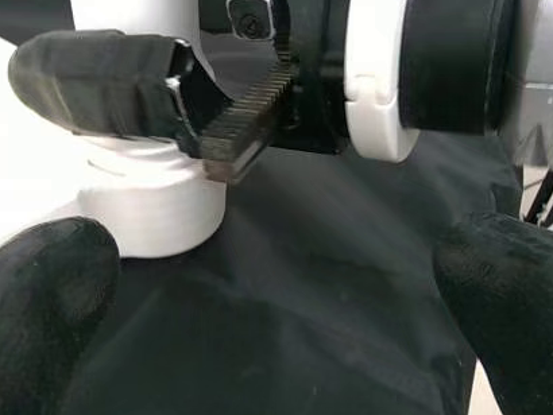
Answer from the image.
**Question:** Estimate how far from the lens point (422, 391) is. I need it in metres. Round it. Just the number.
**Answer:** 0.16

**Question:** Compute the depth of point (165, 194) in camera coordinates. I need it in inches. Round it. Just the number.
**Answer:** 7

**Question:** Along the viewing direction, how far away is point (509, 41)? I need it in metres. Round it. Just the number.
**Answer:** 0.11

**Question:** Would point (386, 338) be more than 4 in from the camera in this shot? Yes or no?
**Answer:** yes

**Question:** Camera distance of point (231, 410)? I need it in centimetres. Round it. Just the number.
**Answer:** 15

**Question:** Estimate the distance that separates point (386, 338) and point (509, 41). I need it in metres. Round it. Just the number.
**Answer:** 0.10

